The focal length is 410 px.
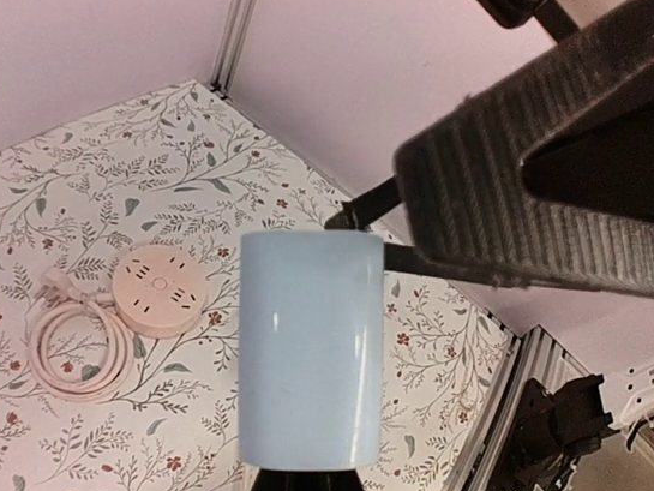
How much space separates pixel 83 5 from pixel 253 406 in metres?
0.558

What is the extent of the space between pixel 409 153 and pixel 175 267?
0.407 m

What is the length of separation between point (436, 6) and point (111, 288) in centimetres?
53.4

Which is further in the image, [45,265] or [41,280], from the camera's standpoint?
[45,265]

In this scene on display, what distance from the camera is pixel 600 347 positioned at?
0.587 metres

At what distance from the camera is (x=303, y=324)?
2.62 inches

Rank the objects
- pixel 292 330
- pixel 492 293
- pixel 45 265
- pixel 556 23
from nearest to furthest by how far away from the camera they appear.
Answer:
1. pixel 292 330
2. pixel 556 23
3. pixel 45 265
4. pixel 492 293

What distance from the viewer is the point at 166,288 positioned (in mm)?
395

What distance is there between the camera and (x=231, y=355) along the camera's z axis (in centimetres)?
41.0

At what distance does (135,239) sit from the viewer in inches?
17.57

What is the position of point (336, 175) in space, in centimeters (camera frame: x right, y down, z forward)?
(1.7, -12.3, 71.5)

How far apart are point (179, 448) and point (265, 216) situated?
319 mm

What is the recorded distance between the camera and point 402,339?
1.668 ft

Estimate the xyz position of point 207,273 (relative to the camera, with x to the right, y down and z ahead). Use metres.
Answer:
(-0.139, 0.032, 0.459)

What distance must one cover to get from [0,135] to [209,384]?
436mm

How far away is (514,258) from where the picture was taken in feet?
0.148

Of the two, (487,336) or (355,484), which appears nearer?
(355,484)

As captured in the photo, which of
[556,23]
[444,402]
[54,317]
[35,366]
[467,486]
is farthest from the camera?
[444,402]

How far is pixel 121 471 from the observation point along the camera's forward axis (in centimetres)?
29.5

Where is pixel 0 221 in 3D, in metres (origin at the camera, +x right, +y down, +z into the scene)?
(-0.389, -0.027, 0.380)

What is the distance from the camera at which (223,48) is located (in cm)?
68.2

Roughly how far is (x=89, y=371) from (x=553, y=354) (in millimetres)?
671

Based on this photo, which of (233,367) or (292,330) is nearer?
(292,330)
